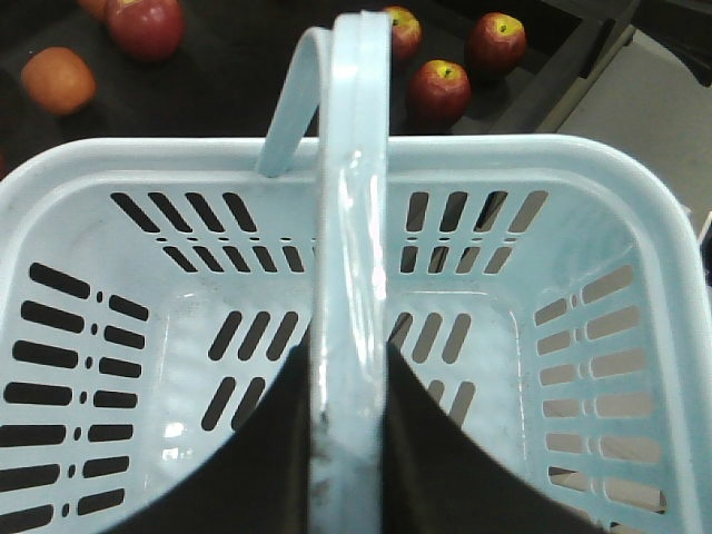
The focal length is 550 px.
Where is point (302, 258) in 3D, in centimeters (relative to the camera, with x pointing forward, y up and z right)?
(31.3, -0.8, -2.3)

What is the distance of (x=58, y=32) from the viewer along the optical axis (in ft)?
2.496

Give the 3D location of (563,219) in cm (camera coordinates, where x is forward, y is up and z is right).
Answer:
(24.2, 1.1, 9.7)

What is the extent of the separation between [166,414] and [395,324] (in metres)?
0.143

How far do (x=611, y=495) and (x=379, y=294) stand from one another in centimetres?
19.1

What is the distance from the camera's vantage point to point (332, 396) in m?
0.094

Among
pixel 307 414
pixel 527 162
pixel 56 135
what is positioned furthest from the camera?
pixel 56 135

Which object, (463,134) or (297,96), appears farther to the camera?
(463,134)

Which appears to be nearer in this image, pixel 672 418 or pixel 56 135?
pixel 672 418

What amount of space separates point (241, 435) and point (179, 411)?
0.260 metres

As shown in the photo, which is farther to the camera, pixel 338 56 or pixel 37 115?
pixel 37 115

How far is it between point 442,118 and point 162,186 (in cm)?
47.5

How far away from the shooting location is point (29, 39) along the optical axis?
2.468 ft

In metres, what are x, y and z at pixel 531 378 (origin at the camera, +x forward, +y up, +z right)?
(0.309, -0.075, 0.105)

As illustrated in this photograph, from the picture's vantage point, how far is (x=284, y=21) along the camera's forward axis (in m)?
0.792

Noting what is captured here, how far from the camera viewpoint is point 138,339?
31.9 centimetres

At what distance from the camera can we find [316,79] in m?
0.156

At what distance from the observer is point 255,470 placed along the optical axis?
73 millimetres

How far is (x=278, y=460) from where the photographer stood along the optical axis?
0.244 feet

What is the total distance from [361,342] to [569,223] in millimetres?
174

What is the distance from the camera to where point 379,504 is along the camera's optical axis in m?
0.088

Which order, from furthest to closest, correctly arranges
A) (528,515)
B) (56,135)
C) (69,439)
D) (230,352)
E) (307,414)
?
(56,135) > (230,352) > (69,439) > (307,414) > (528,515)

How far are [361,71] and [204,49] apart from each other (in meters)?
0.706
